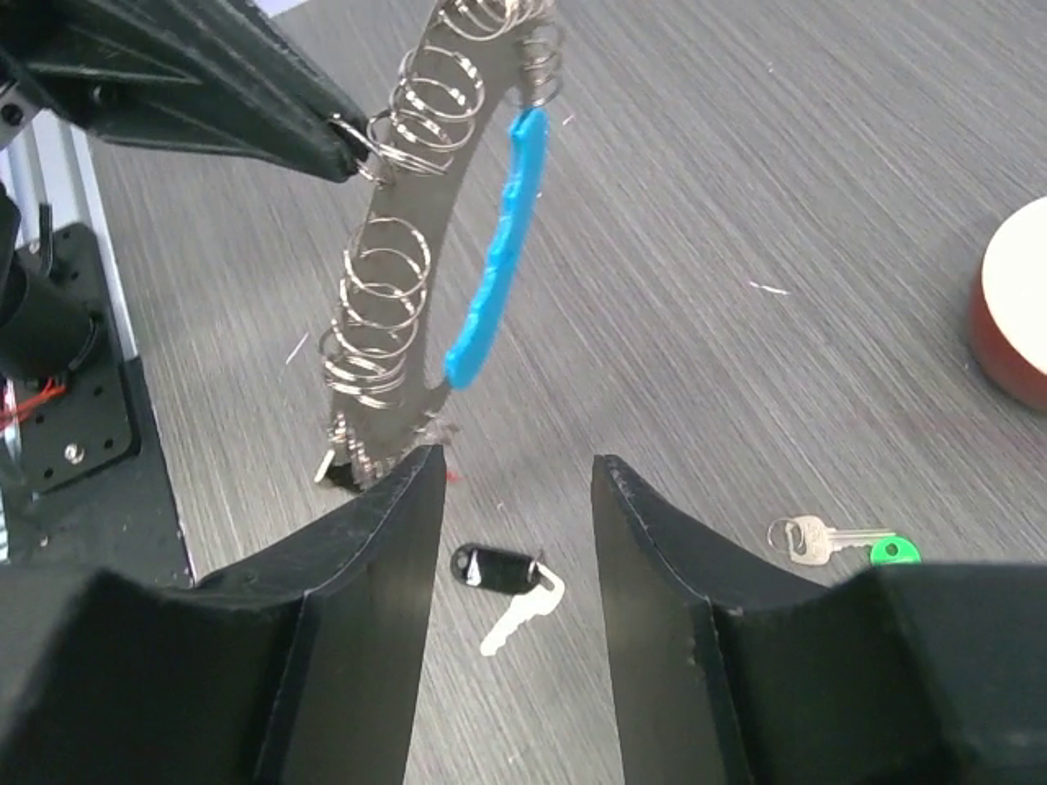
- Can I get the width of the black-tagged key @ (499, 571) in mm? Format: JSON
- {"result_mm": 21}
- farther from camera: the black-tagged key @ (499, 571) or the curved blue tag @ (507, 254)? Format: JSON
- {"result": "black-tagged key"}
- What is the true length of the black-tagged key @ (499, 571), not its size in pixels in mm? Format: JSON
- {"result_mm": 47}
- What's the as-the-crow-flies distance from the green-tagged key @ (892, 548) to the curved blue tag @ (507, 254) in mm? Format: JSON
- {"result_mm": 236}
